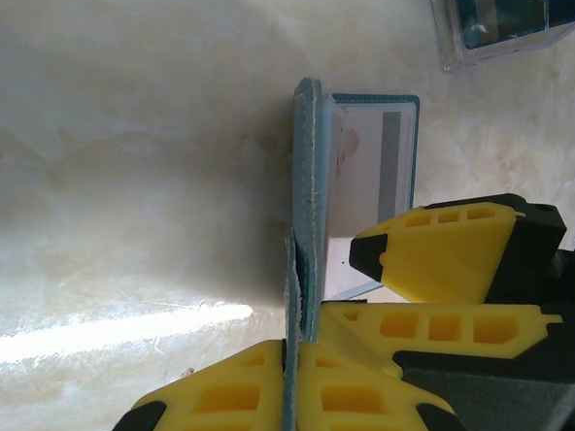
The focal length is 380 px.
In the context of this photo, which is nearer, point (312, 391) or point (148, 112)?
point (312, 391)

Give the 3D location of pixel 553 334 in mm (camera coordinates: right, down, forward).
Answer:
(61, 27, 86)

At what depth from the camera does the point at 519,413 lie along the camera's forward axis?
8.1 centimetres

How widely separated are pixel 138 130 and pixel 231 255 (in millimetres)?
62

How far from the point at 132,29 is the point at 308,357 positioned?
0.112 meters

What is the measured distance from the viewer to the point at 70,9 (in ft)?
0.364

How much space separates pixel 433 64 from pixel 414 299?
0.130 metres

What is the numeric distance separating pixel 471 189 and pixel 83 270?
23.9 centimetres

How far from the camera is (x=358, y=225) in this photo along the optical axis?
19.8cm

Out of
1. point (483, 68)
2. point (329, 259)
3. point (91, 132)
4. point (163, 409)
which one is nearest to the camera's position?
point (163, 409)

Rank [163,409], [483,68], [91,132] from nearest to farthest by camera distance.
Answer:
[163,409] → [91,132] → [483,68]

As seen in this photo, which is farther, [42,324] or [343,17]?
[343,17]

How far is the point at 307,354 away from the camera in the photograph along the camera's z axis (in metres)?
0.081

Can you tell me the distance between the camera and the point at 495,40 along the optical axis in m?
0.197

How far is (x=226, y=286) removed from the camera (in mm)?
163

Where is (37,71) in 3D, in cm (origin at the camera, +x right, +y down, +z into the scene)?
(-7.2, -4.1, 10.9)

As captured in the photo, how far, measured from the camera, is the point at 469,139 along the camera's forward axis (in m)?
0.246

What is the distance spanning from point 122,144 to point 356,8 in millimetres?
118

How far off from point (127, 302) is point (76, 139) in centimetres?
6.0

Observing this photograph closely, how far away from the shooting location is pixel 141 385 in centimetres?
14.9

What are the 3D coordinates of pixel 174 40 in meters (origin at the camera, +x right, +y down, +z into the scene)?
(-0.038, -0.059, 0.129)

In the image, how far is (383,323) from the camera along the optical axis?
0.107 m

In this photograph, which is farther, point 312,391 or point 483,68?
point 483,68
